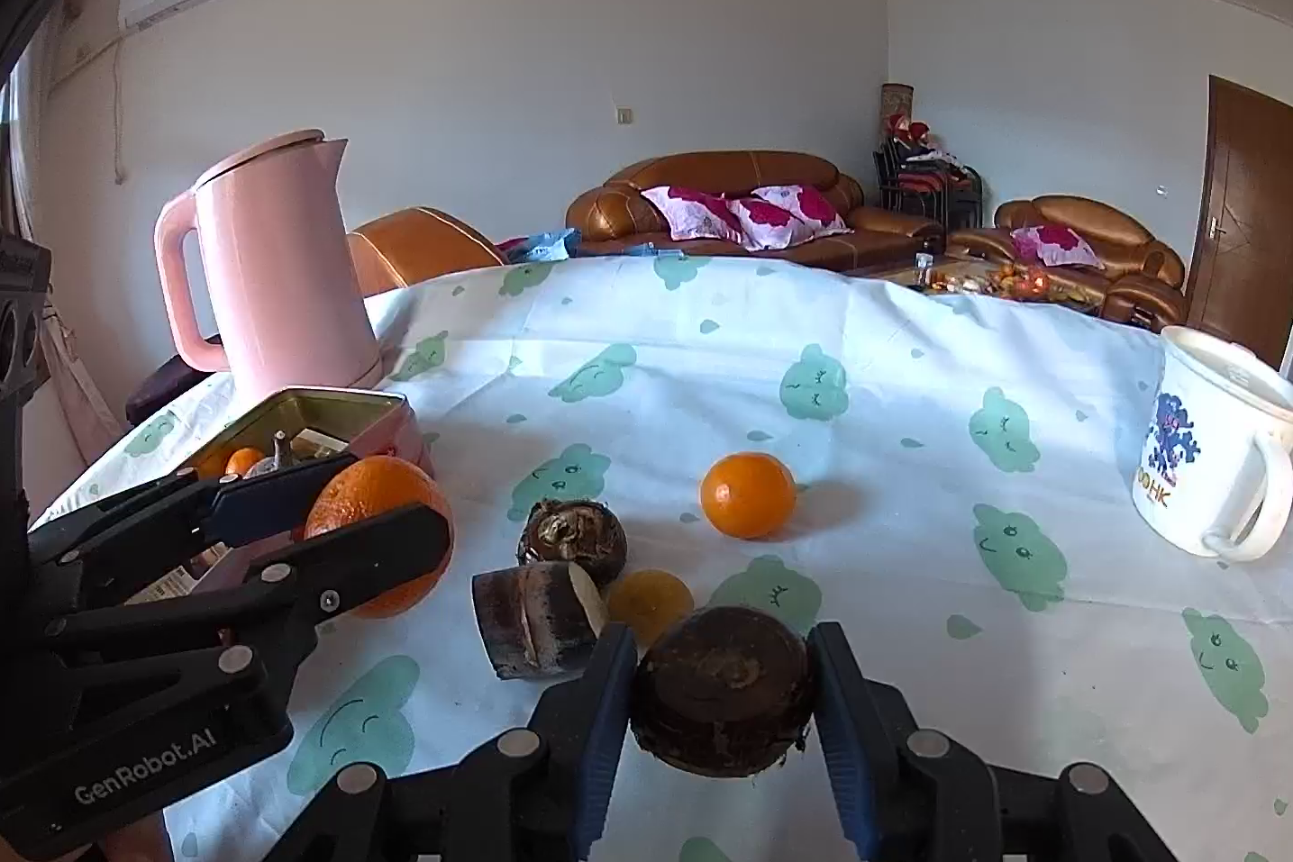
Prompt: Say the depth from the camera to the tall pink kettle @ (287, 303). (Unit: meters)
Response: It's 0.303 m away.

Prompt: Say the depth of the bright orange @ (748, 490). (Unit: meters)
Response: It's 0.222 m away.

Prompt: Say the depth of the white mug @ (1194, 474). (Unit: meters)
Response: It's 0.196 m away.

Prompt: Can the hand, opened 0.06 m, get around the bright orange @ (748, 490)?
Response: yes

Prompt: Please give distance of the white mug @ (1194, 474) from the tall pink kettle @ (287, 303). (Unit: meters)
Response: Just about 0.581 m.

